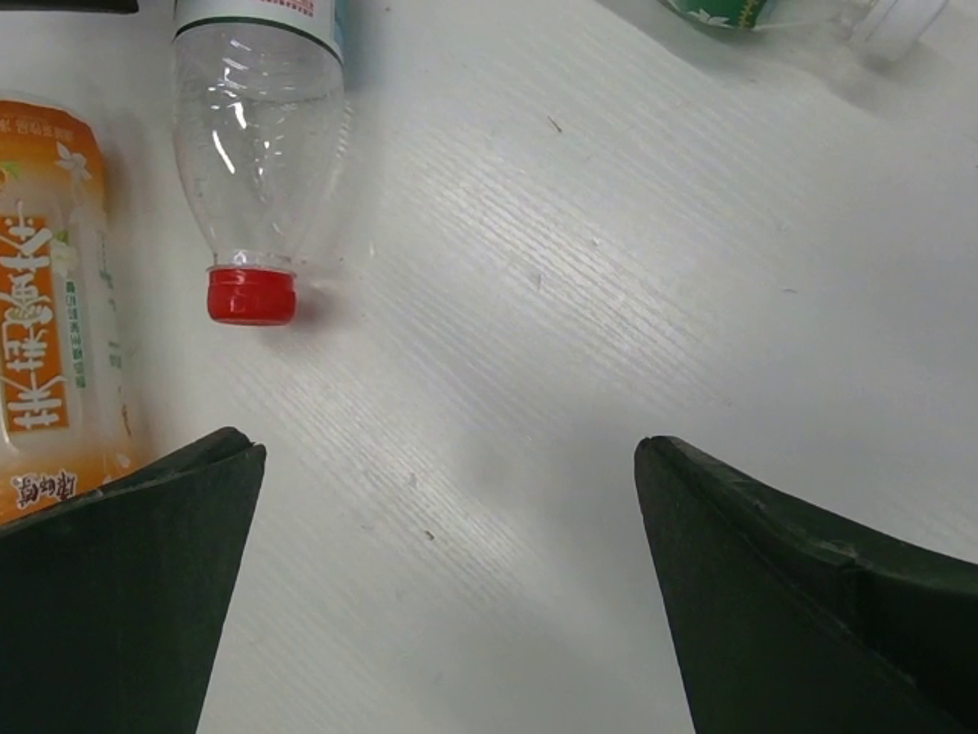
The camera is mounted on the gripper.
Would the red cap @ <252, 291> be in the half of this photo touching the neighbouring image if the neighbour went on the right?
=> No
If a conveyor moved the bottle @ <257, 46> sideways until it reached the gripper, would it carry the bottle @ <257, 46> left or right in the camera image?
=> Right
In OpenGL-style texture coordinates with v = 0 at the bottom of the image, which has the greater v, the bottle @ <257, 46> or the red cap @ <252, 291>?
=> The bottle
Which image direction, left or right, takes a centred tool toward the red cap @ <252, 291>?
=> Left
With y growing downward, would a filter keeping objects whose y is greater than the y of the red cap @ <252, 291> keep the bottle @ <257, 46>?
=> No
